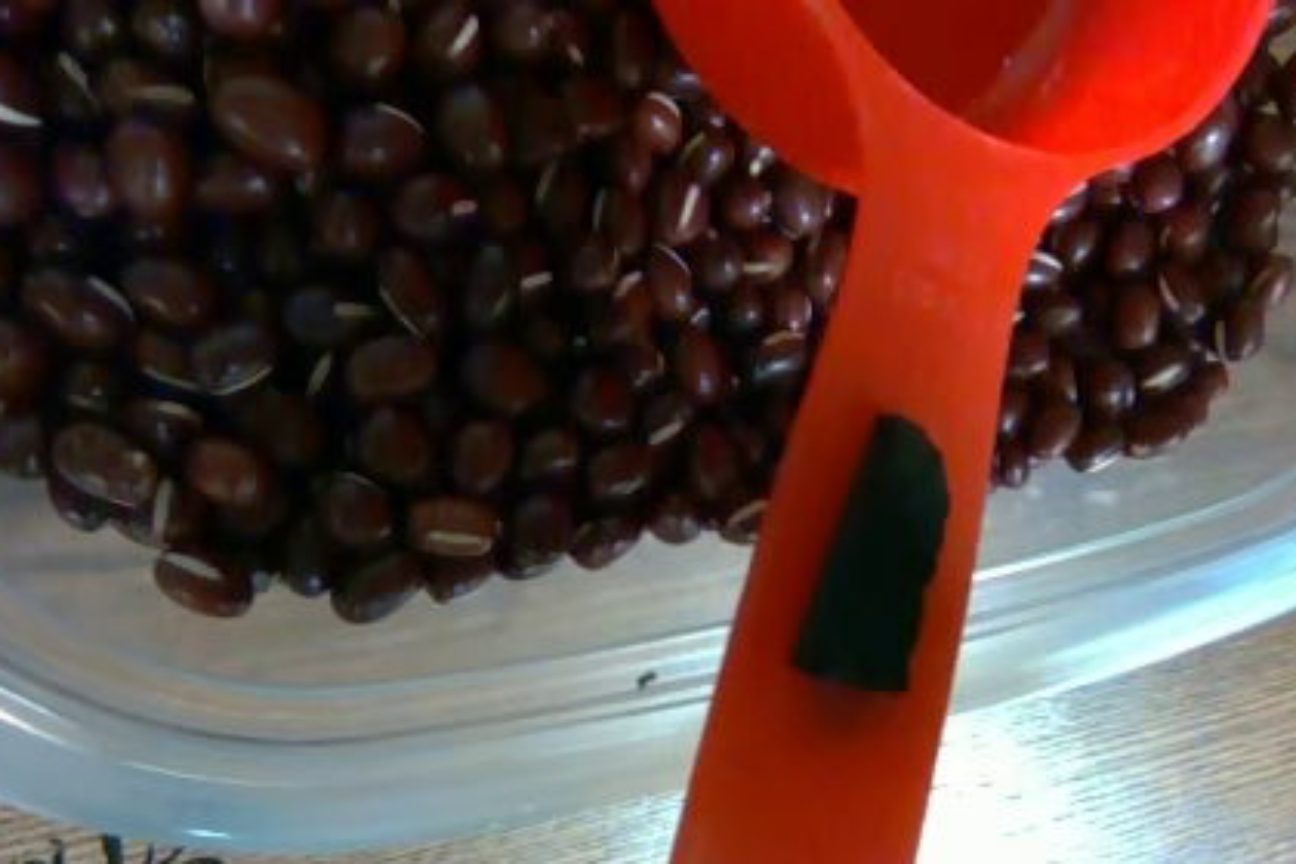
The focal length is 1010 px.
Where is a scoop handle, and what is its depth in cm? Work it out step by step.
Position in the image: (816, 766)
Opposite edges: (738, 617), (951, 666)
Span in the image = sqrt((951 - 738)^2 + (666 - 617)^2) = 219 px
Physical span ≈ 1.6 cm
Depth = focal length * physical span / span in the image = 1010 * 1.6 / 219 = 7.4 cm
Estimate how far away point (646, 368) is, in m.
0.098
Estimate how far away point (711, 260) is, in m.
0.101
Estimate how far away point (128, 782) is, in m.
0.068
